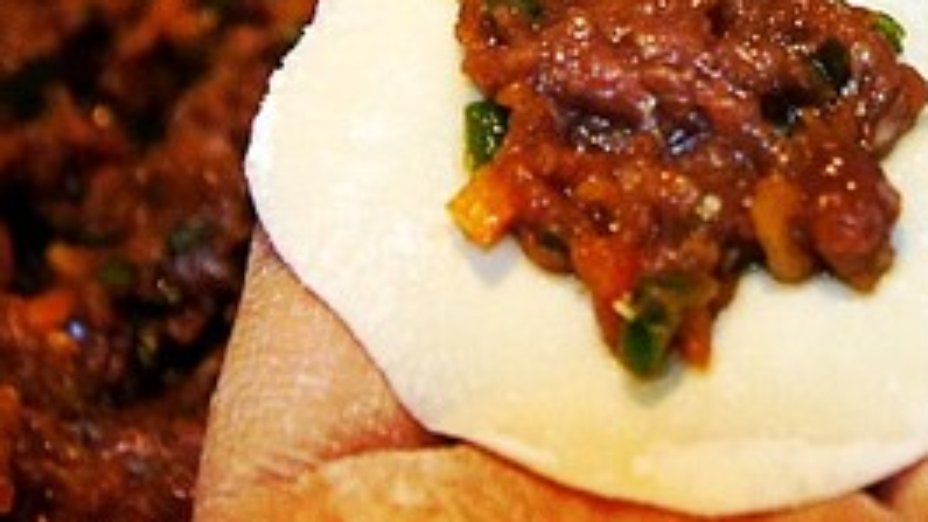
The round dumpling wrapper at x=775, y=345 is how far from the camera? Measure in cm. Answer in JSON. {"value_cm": 30}
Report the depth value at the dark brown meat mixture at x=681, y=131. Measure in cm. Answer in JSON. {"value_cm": 31}
